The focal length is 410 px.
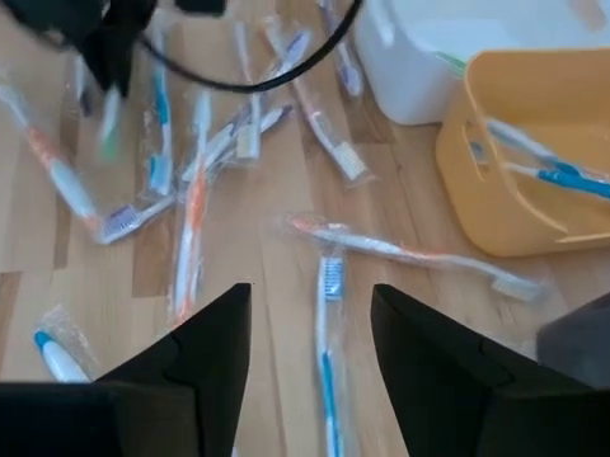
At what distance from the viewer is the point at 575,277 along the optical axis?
0.327m

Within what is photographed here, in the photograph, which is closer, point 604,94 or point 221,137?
point 221,137

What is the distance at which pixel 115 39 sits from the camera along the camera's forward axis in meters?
0.271

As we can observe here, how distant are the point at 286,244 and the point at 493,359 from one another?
23.7cm

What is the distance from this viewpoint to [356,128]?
0.357m

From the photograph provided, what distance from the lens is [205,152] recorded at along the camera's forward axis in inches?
11.72

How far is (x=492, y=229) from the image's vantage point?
291mm

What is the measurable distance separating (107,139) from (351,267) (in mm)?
212

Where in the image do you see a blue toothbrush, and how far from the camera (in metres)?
(325,368), 0.263 metres

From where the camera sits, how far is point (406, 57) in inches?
12.48

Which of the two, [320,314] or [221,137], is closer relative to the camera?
[320,314]

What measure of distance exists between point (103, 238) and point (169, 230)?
1.75 inches

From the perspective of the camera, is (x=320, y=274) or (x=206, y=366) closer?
(x=206, y=366)

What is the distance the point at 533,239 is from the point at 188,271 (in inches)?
8.80

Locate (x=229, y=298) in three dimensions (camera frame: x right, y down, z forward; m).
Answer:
(-0.017, 0.016, 0.093)

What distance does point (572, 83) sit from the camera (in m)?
0.347

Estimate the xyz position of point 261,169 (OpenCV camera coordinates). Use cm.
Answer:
(-3.5, -4.7, 32.4)

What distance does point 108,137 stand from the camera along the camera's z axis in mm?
313
